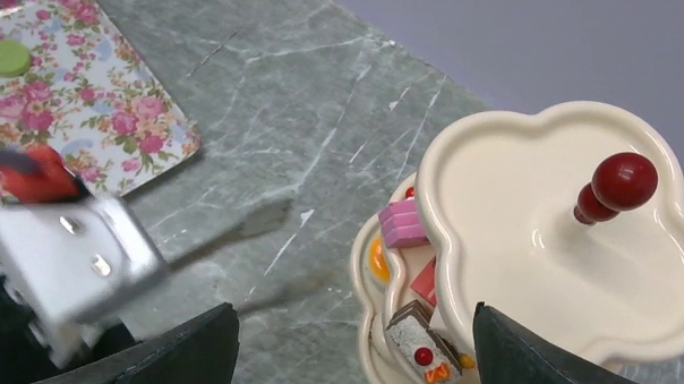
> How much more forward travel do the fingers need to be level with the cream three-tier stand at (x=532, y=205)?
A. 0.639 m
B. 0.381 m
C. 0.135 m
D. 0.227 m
C
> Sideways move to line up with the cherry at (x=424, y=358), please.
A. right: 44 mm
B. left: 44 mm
A
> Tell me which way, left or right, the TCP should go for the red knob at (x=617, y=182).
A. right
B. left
A
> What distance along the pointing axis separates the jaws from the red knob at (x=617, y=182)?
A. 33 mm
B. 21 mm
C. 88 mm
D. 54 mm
C
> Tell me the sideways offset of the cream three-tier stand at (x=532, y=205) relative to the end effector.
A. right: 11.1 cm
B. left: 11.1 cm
A
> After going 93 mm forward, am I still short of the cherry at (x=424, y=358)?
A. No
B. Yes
A
